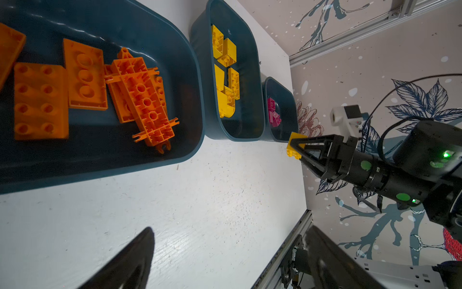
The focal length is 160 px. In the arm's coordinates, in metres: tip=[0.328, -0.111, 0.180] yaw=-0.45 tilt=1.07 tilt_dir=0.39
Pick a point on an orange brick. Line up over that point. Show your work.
Orange brick: at (41, 80)
Going straight down, the gripper lands at: (121, 209)
Error right in the image ≈ -0.086 m
Error up in the image ≈ 0.111 m
Image right, in the arm's axes = (cos(yaw), sin(yaw)) = (cos(-0.45), sin(-0.45)) = (0.900, -0.435)
Image up, in the arm's axes = (-sin(yaw), cos(yaw)) = (0.435, 0.900)
Move = error right × image right + error up × image up = -0.086 × (0.900, -0.435) + 0.111 × (0.435, 0.900) = (-0.029, 0.137) m
New position = tip + move = (0.328, -0.111) + (-0.029, 0.137) = (0.299, 0.026) m
Length of the move = √((-0.029)² + 0.137²) = 0.140 m
Lined up to begin with (within 0.02 m)? 0.140 ≥ 0.02, so no
